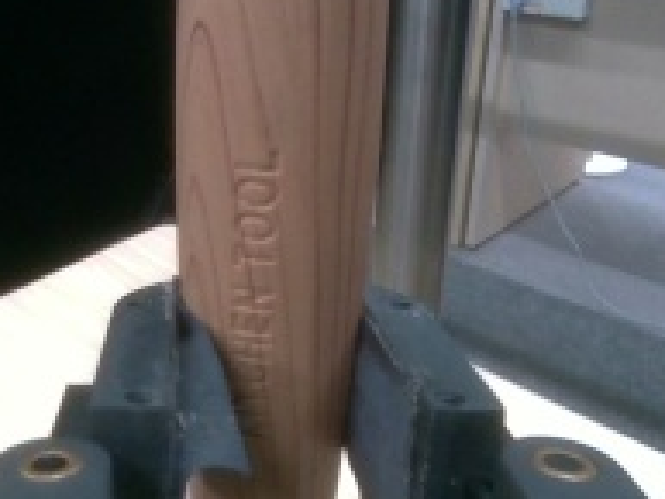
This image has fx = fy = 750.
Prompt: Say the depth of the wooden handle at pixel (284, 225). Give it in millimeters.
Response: 87 millimeters

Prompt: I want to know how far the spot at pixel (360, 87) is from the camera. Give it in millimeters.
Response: 85 millimeters

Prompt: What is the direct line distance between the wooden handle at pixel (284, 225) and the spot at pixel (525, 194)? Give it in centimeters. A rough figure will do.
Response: 209 centimeters

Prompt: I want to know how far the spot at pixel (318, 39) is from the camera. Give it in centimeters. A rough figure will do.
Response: 8 centimeters

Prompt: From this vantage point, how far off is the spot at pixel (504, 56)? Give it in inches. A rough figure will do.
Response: 71 inches

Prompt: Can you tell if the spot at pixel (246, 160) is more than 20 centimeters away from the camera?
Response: no

